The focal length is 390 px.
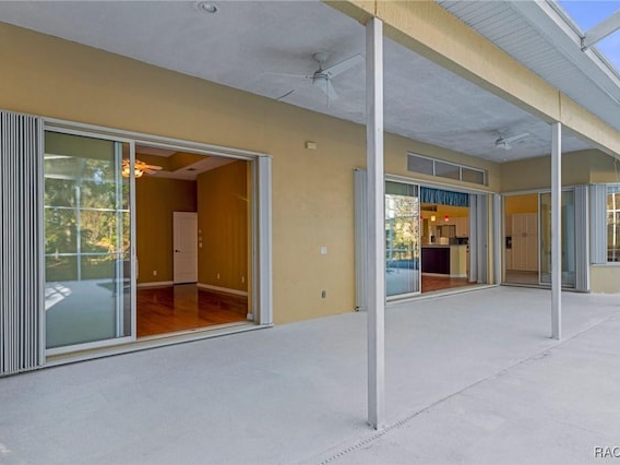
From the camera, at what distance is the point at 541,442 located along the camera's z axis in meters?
2.23

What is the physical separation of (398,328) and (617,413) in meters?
2.79

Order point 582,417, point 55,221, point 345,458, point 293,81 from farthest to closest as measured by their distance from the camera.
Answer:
point 293,81, point 55,221, point 582,417, point 345,458

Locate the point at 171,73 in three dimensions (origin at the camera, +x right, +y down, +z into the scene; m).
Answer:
(-1.65, -1.90, 4.68)

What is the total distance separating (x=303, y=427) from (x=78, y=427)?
1.49 metres

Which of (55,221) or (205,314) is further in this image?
(205,314)

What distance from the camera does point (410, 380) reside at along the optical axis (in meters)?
3.26

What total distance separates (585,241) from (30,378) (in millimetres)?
9832

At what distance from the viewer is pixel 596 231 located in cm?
829

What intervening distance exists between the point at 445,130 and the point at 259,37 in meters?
4.33

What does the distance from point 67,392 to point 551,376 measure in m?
4.09

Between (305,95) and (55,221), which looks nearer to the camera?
(55,221)

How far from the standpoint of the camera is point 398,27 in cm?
267

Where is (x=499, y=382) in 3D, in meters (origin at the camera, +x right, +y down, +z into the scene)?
(1.59, 1.26, 3.17)

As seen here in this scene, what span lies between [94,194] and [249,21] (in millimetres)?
2464

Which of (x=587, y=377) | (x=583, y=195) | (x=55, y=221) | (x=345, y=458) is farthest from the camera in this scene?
(x=583, y=195)

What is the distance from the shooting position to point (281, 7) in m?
3.35

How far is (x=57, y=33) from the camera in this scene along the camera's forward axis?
3.88 meters

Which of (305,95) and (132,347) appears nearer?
(132,347)

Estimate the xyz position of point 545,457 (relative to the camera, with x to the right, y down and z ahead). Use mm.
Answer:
(1298, 1242, 2072)

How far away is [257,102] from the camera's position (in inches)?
213

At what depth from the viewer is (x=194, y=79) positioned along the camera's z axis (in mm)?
4855

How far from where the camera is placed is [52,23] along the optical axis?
3.71m
